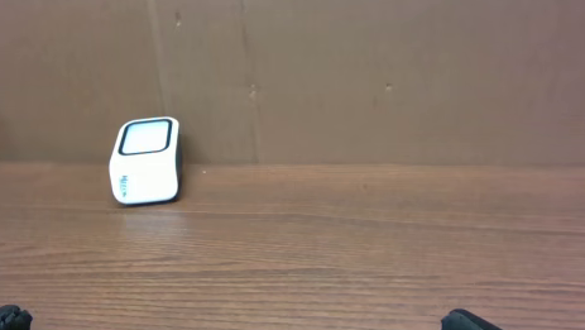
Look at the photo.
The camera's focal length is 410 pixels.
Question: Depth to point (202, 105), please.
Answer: 24.9 inches

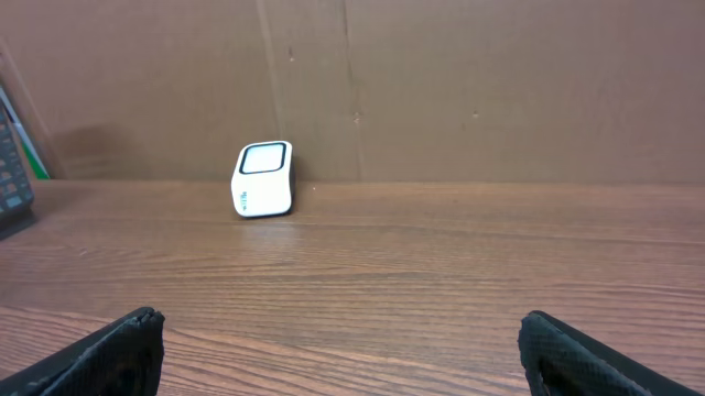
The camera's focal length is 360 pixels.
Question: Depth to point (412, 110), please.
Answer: 22.7 inches

